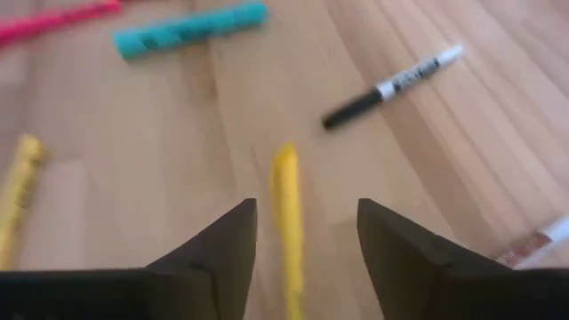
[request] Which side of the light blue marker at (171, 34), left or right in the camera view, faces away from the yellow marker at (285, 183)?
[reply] left
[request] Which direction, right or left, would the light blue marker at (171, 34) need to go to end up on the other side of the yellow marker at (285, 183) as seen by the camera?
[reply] right
